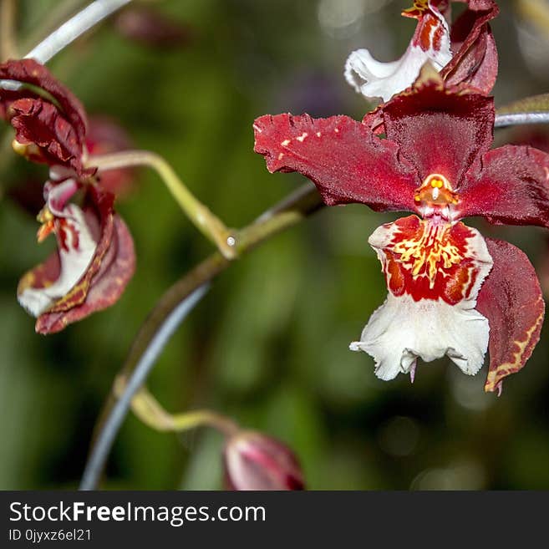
[request] Before I do anything, I need to know how wide the dark red petal @ (338, 160) is. Answer in inches. Just the number.
[reply] 0.6
[request] Find the true width of the white and red orchid @ (434, 241). Answer in inches. Just the number.
[reply] 2.2
[request] From the camera, how far is the thin plant stem @ (177, 297) in inches? Just the number.
[reply] 10.8
[request] What would the dark red petal @ (338, 160) measure tip to tip in inches? Just the number.
[reply] 1.3
